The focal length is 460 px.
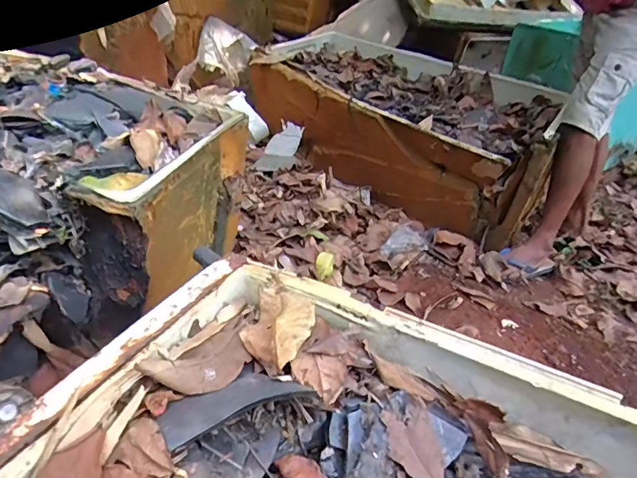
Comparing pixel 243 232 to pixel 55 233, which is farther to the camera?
pixel 243 232

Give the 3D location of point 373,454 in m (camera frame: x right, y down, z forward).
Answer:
(0.065, 0.255, 0.539)

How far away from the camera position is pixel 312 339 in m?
0.588

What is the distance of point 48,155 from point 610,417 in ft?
3.074

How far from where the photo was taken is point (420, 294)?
1325mm

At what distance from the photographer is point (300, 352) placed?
0.573m

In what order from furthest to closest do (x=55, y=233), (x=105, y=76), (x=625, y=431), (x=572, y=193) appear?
(x=572, y=193) → (x=105, y=76) → (x=55, y=233) → (x=625, y=431)

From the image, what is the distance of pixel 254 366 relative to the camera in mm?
574

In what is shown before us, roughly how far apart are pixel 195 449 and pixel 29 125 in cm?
73.2

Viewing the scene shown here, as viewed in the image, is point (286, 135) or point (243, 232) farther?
point (286, 135)

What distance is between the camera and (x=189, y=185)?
84.0cm

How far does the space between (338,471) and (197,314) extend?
10.48 inches

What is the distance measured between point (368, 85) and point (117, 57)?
2.687 feet

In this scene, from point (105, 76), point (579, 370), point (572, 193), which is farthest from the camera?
point (572, 193)

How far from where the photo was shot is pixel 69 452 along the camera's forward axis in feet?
1.456

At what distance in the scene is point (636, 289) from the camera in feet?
4.601

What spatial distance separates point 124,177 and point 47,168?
0.483 feet

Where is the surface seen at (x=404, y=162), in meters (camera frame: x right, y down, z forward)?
(0.276, -0.244, 1.457)

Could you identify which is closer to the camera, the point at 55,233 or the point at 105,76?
the point at 55,233

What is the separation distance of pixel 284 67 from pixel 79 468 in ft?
4.497

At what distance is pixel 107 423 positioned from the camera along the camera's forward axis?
0.470 metres

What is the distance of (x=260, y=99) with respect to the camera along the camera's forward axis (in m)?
1.744

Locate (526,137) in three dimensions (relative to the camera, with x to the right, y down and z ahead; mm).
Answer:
(598, -291, 1313)
